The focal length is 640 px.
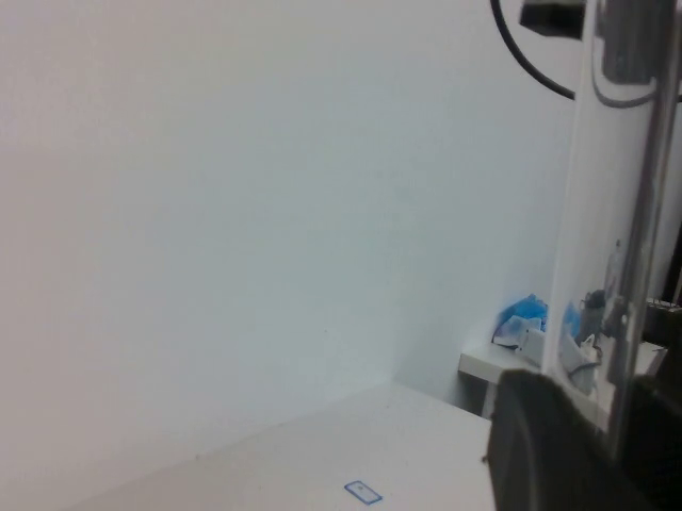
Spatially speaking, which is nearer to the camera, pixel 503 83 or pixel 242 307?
pixel 242 307

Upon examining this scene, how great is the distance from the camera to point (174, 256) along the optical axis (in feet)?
1.937

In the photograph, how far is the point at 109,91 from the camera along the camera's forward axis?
1.664ft

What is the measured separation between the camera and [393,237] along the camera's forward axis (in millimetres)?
854

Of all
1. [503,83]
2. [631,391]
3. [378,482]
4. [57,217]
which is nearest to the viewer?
[631,391]

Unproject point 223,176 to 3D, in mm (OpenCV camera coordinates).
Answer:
(-105, -83, 613)

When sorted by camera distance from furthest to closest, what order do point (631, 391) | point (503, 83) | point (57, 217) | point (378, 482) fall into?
point (503, 83), point (378, 482), point (57, 217), point (631, 391)

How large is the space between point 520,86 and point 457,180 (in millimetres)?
209

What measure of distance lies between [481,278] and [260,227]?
1.728 feet

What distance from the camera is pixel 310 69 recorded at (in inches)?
26.25

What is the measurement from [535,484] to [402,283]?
82.7 cm

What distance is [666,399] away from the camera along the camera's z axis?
10.1cm

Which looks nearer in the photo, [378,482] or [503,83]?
[378,482]

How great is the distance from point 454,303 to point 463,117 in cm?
29.3

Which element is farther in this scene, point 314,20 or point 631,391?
point 314,20

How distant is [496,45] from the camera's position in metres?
0.938

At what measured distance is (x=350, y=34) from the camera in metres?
0.699

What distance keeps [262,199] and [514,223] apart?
1.990ft

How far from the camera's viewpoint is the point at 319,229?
2.413 ft

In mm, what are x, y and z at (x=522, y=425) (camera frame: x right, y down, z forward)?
(27, 23, 92)

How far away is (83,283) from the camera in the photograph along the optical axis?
0.530 metres

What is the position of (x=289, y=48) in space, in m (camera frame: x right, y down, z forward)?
(-0.044, -0.212, 0.638)

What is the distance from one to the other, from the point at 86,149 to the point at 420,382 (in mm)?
655
